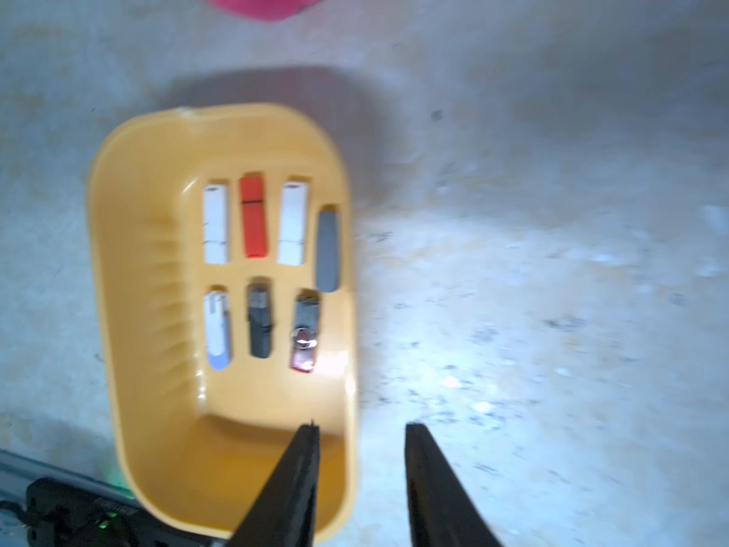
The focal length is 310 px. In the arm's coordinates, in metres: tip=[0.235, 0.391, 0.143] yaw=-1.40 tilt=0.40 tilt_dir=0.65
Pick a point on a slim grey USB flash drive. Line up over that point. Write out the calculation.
Slim grey USB flash drive: pixel (327, 249)
Where the gripper would land: (385, 322)
Offset right in the image ≈ -0.041 m
Offset up in the image ≈ 0.050 m
Image right, in the arm's axes = (cos(yaw), sin(yaw)) = (cos(-1.40), sin(-1.40)) = (0.170, -0.985)
Image up, in the arm's axes = (-sin(yaw), cos(yaw)) = (0.985, 0.170)
Move = offset right × image right + offset up × image up = -0.041 × (0.170, -0.985) + 0.050 × (0.985, 0.170) = (0.042, 0.049) m
Target = tip + move = (0.235, 0.391) + (0.042, 0.049) = (0.277, 0.440) m
Length of the move = √(0.042² + 0.049²) = 0.065 m
Lined up before moving (within 0.02 m)? 0.065 ≥ 0.02, so no
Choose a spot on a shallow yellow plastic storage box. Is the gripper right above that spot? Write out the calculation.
Shallow yellow plastic storage box: pixel (106, 247)
Where the gripper would land: (385, 322)
Offset right in the image ≈ -0.157 m
Offset up in the image ≈ 0.053 m
Image right, in the arm's axes = (cos(yaw), sin(yaw)) = (cos(-1.40), sin(-1.40)) = (0.170, -0.985)
Image up, in the arm's axes = (-sin(yaw), cos(yaw)) = (0.985, 0.170)
Move = offset right × image right + offset up × image up = -0.157 × (0.170, -0.985) + 0.053 × (0.985, 0.170) = (0.026, 0.164) m
Target = tip + move = (0.235, 0.391) + (0.026, 0.164) = (0.261, 0.555) m
Length of the move = √(0.026² + 0.164²) = 0.166 m
Lined up (within 0.02 m)? 0.166 ≥ 0.02, so no
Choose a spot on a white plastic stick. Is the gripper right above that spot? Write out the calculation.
White plastic stick: pixel (293, 222)
Where the gripper would land: (385, 322)
Offset right in the image ≈ -0.067 m
Offset up in the image ≈ 0.067 m
Image right, in the arm's axes = (cos(yaw), sin(yaw)) = (cos(-1.40), sin(-1.40)) = (0.170, -0.985)
Image up, in the arm's axes = (-sin(yaw), cos(yaw)) = (0.985, 0.170)
Move = offset right × image right + offset up × image up = -0.067 × (0.170, -0.985) + 0.067 × (0.985, 0.170) = (0.055, 0.077) m
Target = tip + move = (0.235, 0.391) + (0.055, 0.077) = (0.290, 0.468) m
Length of the move = √(0.055² + 0.077²) = 0.095 m
Lined up (within 0.02 m)? 0.095 ≥ 0.02, so no
